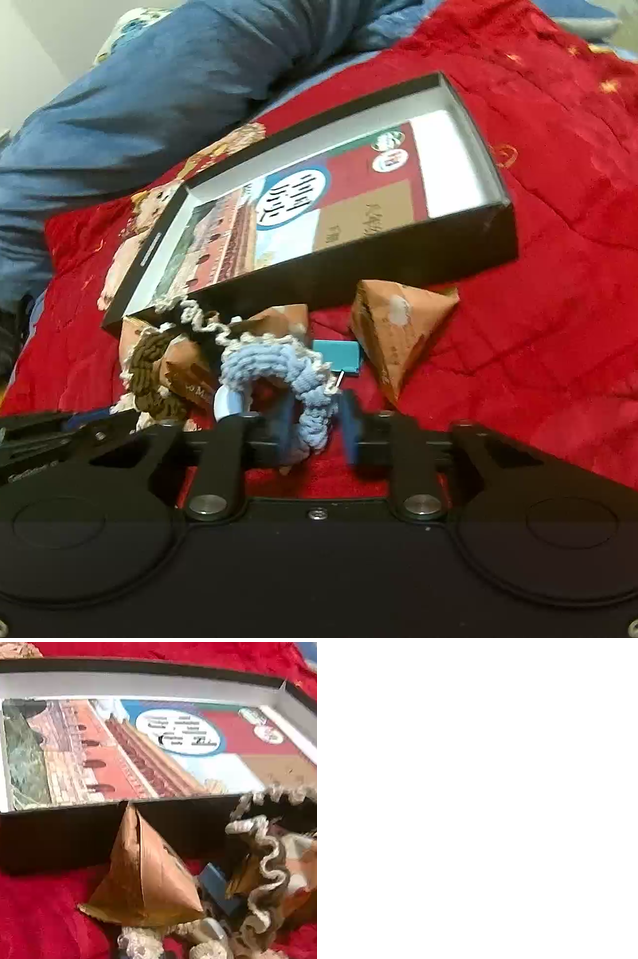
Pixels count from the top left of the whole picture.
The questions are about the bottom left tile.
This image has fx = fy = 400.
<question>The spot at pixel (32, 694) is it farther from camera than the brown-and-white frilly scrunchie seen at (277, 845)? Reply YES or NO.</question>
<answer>YES</answer>
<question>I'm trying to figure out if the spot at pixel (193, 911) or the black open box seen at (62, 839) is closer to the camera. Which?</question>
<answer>The closer one is the spot at pixel (193, 911).</answer>
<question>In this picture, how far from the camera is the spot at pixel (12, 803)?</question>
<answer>Depth: 22.4 cm.</answer>
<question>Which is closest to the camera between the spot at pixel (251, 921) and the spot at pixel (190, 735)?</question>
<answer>The spot at pixel (251, 921), it seems.</answer>
